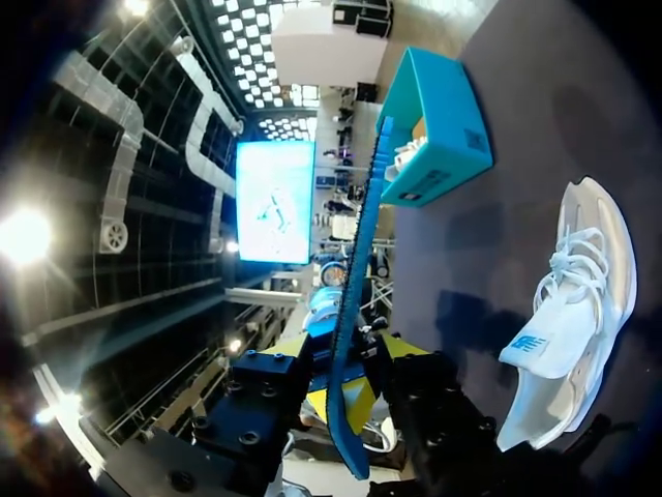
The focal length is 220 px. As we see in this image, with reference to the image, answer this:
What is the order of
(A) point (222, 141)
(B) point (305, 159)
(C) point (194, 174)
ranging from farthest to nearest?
(A) point (222, 141) > (C) point (194, 174) > (B) point (305, 159)

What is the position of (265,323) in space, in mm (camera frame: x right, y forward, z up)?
(-2821, 7053, -2429)

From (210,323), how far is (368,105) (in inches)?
301.53

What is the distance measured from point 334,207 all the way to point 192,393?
6.714 meters

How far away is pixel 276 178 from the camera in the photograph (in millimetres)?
1540

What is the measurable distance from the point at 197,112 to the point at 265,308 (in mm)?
6554

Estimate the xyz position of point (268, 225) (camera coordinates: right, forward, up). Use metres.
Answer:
(-0.628, 1.693, 0.240)

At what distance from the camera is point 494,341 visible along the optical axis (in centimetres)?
28.6

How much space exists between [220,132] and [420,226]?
7017mm

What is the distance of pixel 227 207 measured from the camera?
20.076 feet

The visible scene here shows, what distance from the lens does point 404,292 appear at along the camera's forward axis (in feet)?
2.458

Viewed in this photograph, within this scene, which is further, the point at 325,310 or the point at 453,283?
the point at 453,283

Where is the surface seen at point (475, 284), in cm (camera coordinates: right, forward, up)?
(25.1, 36.6, -5.7)

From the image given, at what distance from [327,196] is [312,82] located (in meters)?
3.316

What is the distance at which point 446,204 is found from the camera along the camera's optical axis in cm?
48.6

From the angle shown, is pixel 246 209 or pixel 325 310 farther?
pixel 246 209

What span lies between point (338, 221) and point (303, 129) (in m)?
4.943

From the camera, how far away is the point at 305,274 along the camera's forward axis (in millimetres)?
5944

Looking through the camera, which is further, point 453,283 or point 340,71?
point 340,71

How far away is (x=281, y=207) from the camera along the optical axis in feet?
5.395

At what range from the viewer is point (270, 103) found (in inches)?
211.92

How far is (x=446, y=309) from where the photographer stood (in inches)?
18.34

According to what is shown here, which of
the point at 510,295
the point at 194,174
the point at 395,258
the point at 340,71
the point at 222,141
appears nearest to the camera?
the point at 510,295
